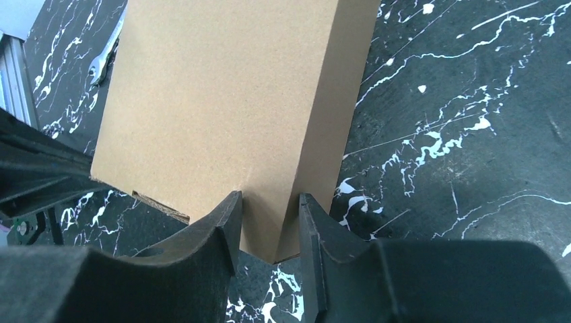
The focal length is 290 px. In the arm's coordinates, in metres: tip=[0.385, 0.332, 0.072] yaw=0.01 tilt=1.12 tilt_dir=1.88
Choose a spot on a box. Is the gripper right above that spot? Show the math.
Box: pixel (238, 70)
Going straight down, the gripper lands at: (270, 199)
Offset right in the picture ≈ -0.016 m
Offset up in the picture ≈ 0.071 m
Picture right, in the arm's axes = (cos(yaw), sin(yaw)) = (cos(0.01), sin(0.01)) = (1.000, 0.010)
Picture up, in the arm's axes = (-sin(yaw), cos(yaw)) = (-0.010, 1.000)
Move = offset right * picture right + offset up * picture up = -0.016 * (1.000, 0.010) + 0.071 * (-0.010, 1.000) = (-0.017, 0.071) m
Target = tip + move = (0.385, 0.332) + (-0.017, 0.071) = (0.368, 0.403) m
Distance to move = sqrt((-0.017)^2 + 0.071^2) = 0.073 m
Lined up (within 0.02 m)? 0.073 >= 0.02, so no
